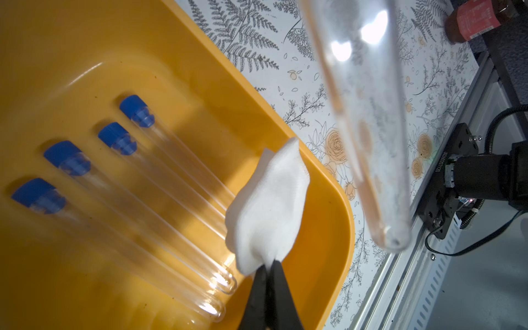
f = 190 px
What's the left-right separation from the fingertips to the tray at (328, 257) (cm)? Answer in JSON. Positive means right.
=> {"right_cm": 5}
